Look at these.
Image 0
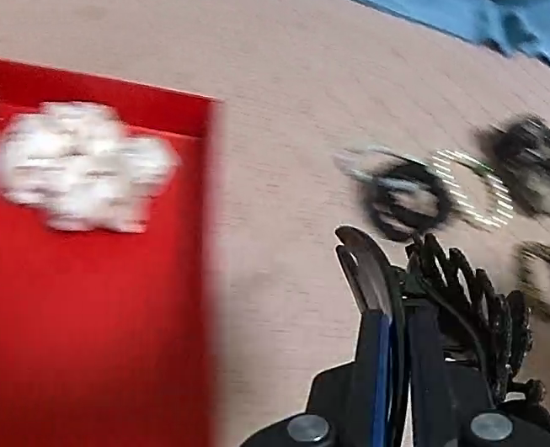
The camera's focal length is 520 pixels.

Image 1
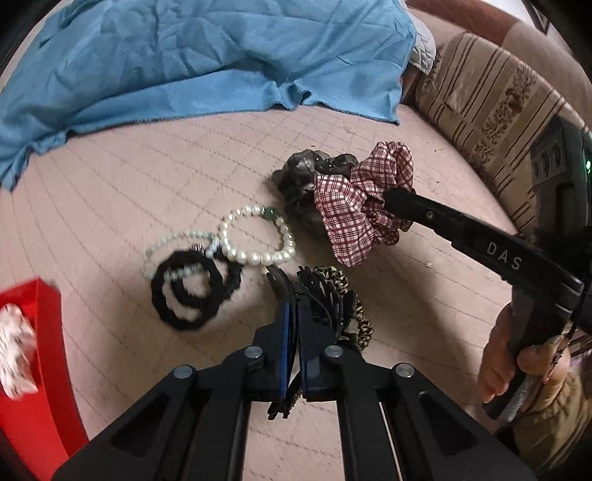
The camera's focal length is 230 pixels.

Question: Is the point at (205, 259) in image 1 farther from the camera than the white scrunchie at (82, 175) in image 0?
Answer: nope

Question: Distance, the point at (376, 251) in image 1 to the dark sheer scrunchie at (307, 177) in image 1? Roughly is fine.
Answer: 10 centimeters

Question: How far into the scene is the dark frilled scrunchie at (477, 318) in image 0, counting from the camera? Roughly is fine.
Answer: 13 centimeters

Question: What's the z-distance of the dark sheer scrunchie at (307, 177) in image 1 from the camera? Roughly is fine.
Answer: 18 centimeters

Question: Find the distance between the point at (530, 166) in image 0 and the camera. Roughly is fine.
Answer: 36 centimeters

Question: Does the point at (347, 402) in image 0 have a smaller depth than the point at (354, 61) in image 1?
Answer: yep

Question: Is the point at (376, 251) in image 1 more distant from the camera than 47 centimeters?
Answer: nope

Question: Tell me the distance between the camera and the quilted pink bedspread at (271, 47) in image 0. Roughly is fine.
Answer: 39 centimeters

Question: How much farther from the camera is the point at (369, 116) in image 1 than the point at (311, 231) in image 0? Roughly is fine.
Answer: 5 centimeters

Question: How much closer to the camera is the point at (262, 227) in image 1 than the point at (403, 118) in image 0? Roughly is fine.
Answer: 20 centimeters

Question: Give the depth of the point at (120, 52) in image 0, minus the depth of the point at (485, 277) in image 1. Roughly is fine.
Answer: 12 centimeters

